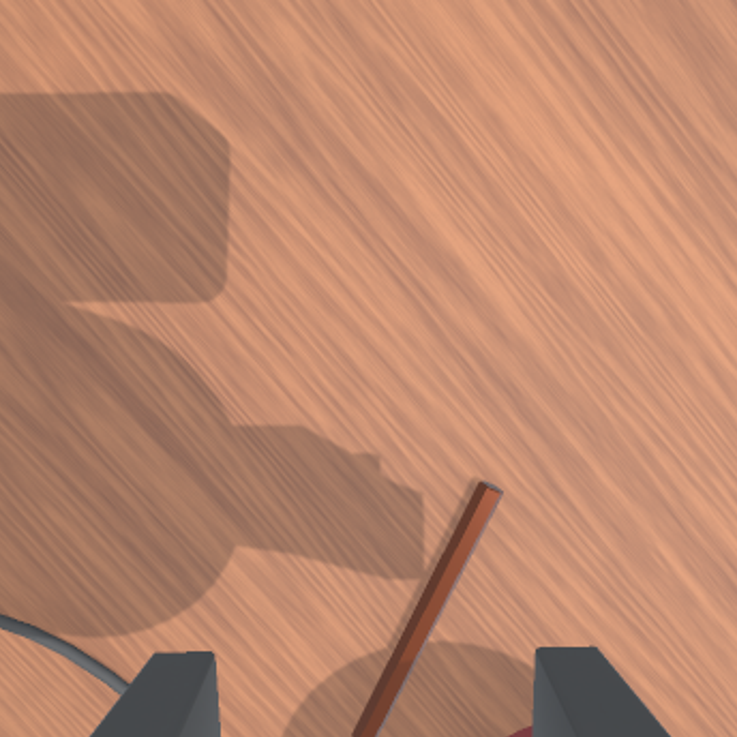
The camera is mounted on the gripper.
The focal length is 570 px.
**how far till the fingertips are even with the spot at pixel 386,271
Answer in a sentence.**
Moving straight along its axis, the tool tip reaches the level of the spot at pixel 386,271 after 0.055m.

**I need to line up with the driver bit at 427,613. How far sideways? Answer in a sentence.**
The lateral shift required before the jaws line up with the driver bit at 427,613 is 0.013m right.

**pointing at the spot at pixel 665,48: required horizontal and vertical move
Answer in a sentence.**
The lateral and vertical move bringing the gripper in line with the spot at pixel 665,48 is 0.060m right and 0.114m up.

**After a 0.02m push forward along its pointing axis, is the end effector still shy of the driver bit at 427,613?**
Yes.

